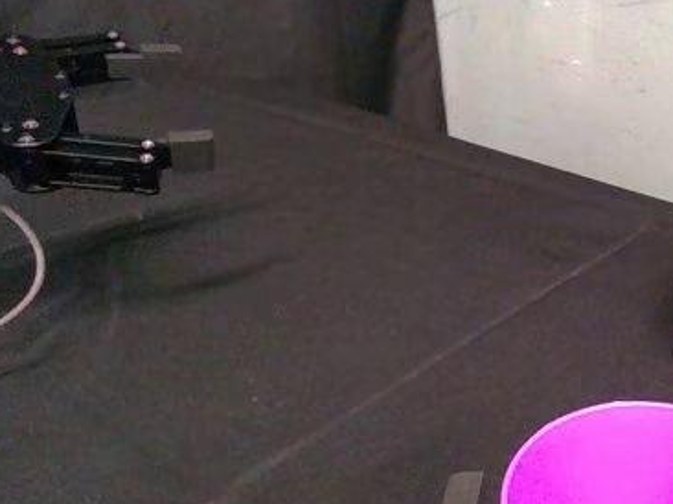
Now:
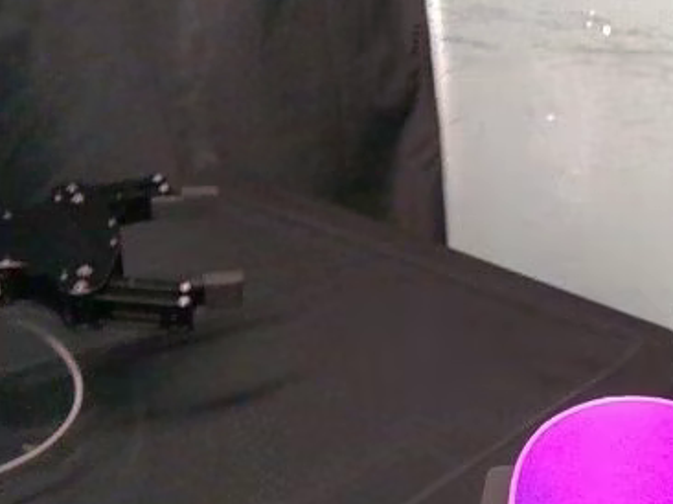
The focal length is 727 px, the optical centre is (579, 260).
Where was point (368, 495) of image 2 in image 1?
[364, 368]
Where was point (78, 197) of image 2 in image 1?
[20, 50]
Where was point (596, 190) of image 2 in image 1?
[598, 80]
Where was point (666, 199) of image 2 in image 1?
[672, 86]
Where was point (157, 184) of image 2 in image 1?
[112, 41]
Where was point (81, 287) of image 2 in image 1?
[28, 141]
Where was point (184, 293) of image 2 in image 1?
[147, 150]
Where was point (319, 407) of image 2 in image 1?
[308, 285]
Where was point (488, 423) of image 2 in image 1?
[491, 298]
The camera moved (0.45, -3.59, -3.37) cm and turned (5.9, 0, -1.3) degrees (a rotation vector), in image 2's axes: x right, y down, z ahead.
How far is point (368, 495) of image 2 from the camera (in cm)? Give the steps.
In image 1: (364, 368)
Lens distortion: small
Without the rotation = (364, 368) rotated by (-5.9, 0, 1.3) degrees = (356, 441)
Disparity in y = 441 − 495 = -54 px
Pixels from centre = 441 − 260 = 181 px
Depth = (focal length × move down − pixels from centre × move ahead) ÷ disparity = (727 × (-3.59) − 181 × (-3.37)) ÷ (-54) = (-2609.93 − (-609.97)) ÷ (-54) = -1999.96 ÷ (-54) = 37.0 cm
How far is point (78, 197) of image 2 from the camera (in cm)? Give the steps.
In image 1: (20, 50)
Lens distortion: too large to triangulate
Depth by eye ≈ 37.0 cm
